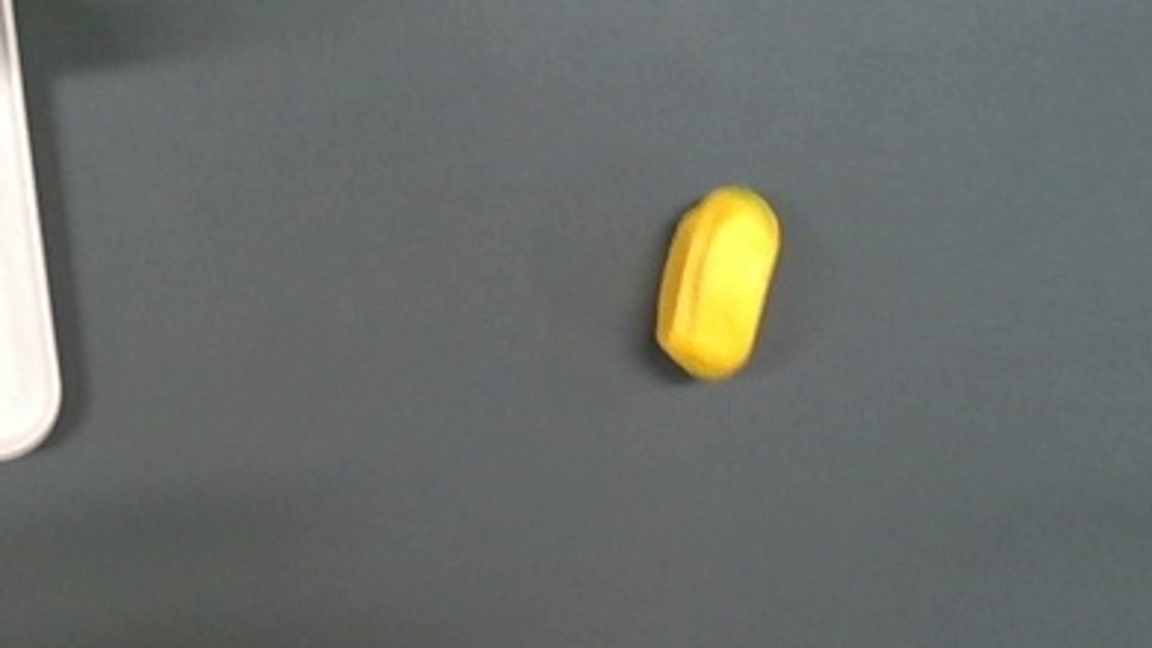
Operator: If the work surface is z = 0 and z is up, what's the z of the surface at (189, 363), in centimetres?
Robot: roughly 0.0cm
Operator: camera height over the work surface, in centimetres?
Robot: roughly 52.0cm
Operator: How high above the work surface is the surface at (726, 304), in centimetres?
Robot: roughly 4.5cm
